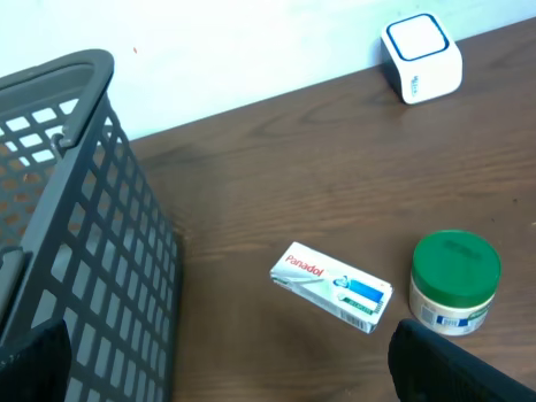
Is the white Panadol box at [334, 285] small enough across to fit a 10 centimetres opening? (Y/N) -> Y
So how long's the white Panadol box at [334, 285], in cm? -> 12.1 centimetres
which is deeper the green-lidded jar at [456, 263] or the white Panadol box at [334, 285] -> the white Panadol box
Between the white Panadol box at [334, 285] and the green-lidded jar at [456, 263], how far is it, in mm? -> 118 millimetres
